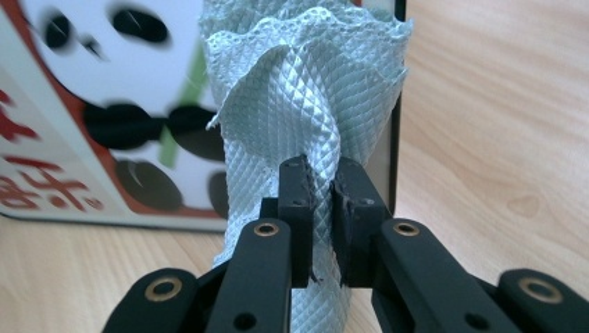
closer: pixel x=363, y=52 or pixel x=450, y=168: Pixel x=363, y=52
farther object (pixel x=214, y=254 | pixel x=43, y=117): Pixel x=214, y=254
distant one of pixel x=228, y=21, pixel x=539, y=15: Pixel x=539, y=15
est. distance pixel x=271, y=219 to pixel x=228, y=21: 58 millimeters
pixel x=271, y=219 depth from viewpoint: 72 millimeters
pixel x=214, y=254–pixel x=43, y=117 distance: 114 millimeters
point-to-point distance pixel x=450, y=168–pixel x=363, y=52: 124 millimeters
